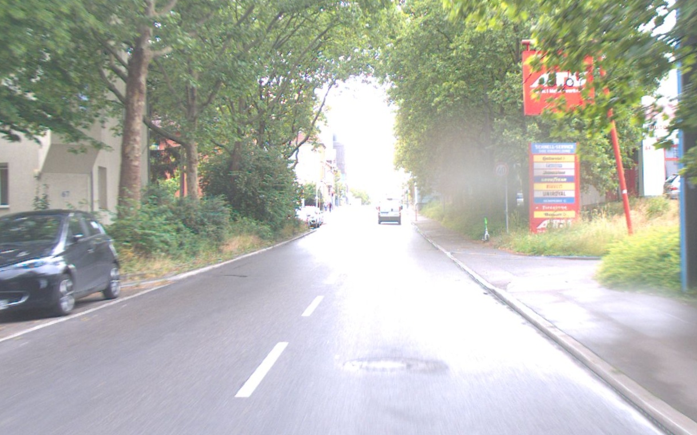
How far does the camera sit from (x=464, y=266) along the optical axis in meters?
25.1

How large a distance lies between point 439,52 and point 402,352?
41.2 meters

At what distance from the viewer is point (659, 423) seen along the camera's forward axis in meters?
6.87

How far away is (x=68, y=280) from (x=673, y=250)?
10.2 meters

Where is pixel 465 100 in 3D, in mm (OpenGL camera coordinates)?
(5608, 5375, -44038)

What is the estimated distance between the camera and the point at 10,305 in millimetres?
13203

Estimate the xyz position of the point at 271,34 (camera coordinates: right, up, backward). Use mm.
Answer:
(-3078, 7020, -37341)

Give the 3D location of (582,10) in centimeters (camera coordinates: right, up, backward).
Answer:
(293, 247, -1138)

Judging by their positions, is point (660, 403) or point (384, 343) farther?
point (384, 343)

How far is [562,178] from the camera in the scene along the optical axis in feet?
117

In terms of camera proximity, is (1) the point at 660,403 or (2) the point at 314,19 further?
(2) the point at 314,19

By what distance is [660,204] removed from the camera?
132 ft

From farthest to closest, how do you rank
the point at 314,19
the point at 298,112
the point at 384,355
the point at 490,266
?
the point at 298,112 > the point at 314,19 > the point at 490,266 > the point at 384,355

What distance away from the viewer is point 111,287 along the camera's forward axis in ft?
53.6

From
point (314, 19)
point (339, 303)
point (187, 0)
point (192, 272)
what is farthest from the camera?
point (314, 19)

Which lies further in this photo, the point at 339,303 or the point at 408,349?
the point at 339,303

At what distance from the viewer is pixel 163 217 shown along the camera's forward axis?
23.1 m

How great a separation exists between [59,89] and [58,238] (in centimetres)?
1139

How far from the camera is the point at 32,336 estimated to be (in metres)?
11.6

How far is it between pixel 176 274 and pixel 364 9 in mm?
13546

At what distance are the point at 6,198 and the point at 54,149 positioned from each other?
2.94m

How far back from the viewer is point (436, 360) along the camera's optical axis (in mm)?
9728

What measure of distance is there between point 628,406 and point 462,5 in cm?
585
